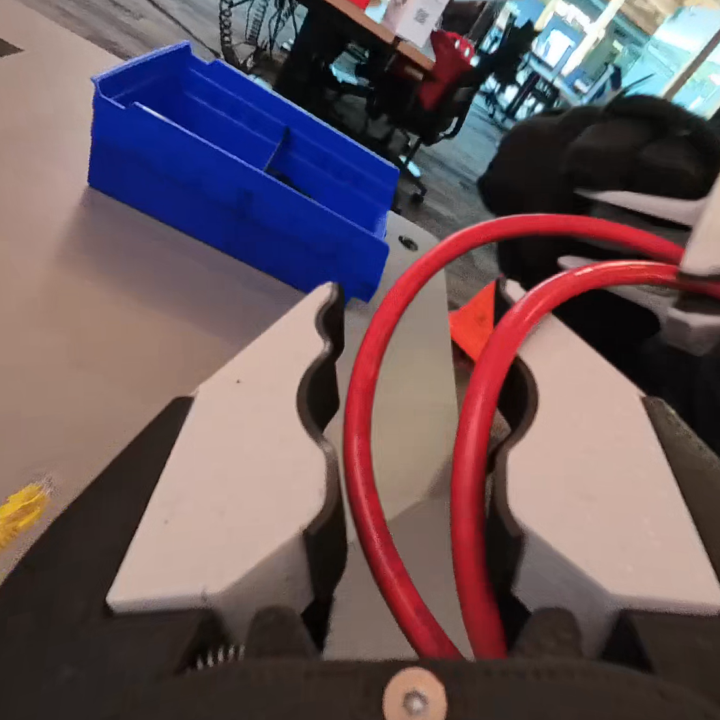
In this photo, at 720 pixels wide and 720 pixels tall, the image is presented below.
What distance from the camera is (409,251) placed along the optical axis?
758 millimetres

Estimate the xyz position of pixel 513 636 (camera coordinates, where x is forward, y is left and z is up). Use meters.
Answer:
(0.266, -0.081, -0.140)

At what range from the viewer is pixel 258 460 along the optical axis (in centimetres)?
8.3

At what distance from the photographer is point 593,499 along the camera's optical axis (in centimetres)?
7.1

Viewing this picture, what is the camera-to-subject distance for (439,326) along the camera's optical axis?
25.54 inches

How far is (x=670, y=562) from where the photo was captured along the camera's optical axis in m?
0.06

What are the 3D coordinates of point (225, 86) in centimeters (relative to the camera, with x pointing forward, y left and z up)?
(62.1, 14.8, 32.0)

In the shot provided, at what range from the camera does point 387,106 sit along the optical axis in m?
2.41

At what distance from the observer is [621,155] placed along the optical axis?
0.16 metres

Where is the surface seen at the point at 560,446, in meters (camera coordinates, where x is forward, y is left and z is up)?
(0.080, -0.032, -0.013)

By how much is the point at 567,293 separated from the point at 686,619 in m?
0.07

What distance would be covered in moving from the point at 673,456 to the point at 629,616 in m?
0.03

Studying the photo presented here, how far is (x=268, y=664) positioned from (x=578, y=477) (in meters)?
0.05

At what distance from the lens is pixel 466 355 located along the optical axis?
1.98m

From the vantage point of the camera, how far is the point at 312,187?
0.68 metres
